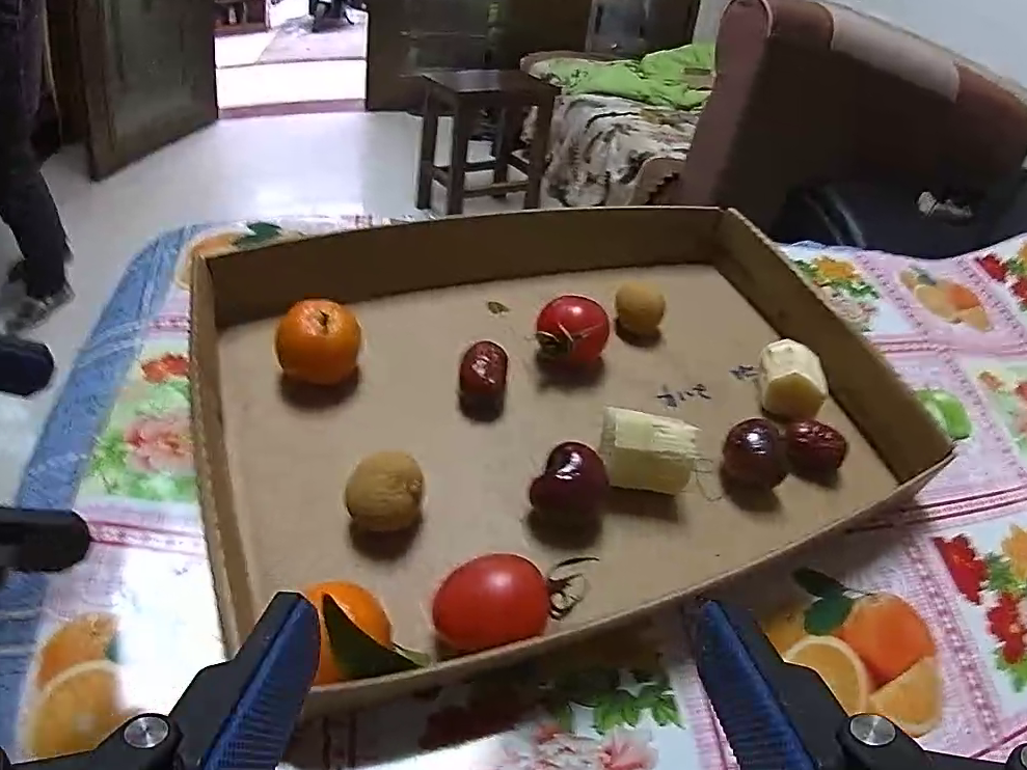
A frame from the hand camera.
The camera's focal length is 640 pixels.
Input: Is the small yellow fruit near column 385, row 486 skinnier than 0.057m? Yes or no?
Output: yes
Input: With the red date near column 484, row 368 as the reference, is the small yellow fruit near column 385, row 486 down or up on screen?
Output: down
